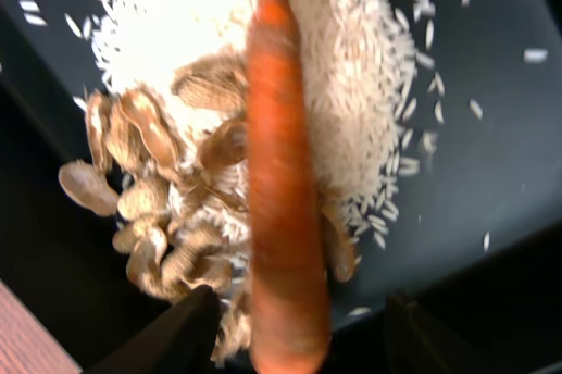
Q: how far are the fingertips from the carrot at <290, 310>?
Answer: About 8 mm from the carrot at <290, 310>.
